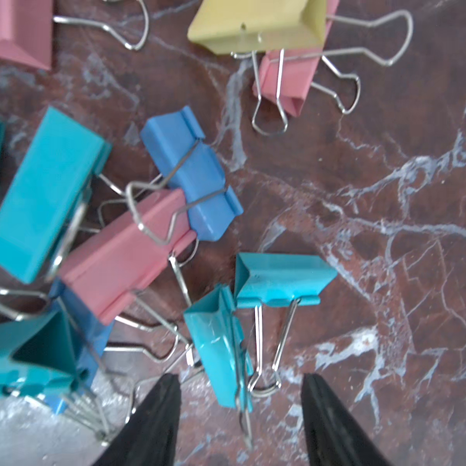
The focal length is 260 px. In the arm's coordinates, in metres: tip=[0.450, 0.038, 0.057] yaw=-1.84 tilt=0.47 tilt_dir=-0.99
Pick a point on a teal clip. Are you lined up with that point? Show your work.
Teal clip: at (218, 347)
Where the gripper would land: (225, 351)
Gap right in the picture ≈ -0.002 m
Gap up in the picture ≈ 0.001 m
Picture right, in the arm's axes = (cos(yaw), sin(yaw)) = (cos(-1.84), sin(-1.84)) = (-0.266, -0.964)
Picture up, in the arm's axes = (-sin(yaw), cos(yaw)) = (0.964, -0.266)
Move = gap right · picture right + gap up · picture up = -0.002 · (-0.266, -0.964) + 0.001 · (0.964, -0.266) = (0.001, 0.002) m
Goal = tip + move = (0.450, 0.038) + (0.001, 0.002) = (0.451, 0.040) m
Distance to move = √(0.001² + 0.002²) = 0.002 m
Lined up (within 0.02 m)? 0.002 < 0.02, so yes
